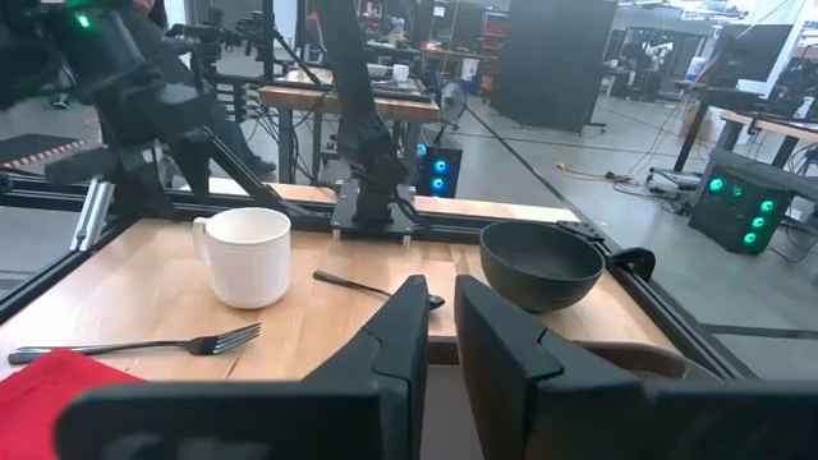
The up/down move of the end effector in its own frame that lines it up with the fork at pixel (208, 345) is 18.6 centimeters down.
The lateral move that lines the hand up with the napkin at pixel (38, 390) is 29.4 centimeters to the left.
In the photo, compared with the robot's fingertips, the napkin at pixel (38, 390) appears lower.
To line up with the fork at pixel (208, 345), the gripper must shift left.
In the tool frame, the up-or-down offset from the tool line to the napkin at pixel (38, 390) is 17.2 centimeters down.
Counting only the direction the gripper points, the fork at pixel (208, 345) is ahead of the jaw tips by 22.9 centimeters.
